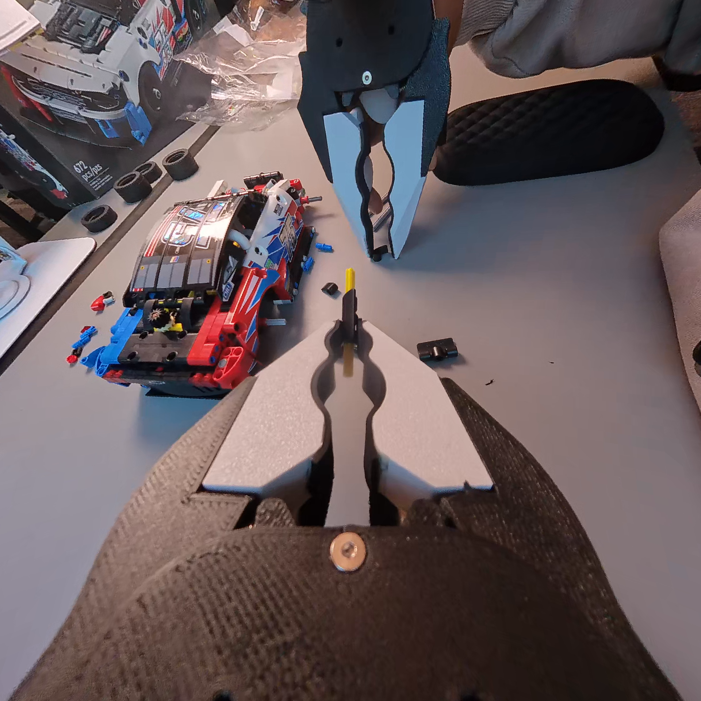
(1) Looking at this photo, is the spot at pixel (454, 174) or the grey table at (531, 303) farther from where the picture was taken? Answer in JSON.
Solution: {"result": "spot at pixel (454, 174)"}
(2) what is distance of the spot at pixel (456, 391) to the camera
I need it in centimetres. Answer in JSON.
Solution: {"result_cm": 9.0}
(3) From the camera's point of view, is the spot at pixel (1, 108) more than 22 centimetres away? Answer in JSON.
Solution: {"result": true}
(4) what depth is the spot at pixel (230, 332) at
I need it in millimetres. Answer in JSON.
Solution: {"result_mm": 191}
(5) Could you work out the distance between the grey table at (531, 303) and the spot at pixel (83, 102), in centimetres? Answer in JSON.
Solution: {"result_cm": 63.0}
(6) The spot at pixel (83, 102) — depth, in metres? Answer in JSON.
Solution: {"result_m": 0.415}
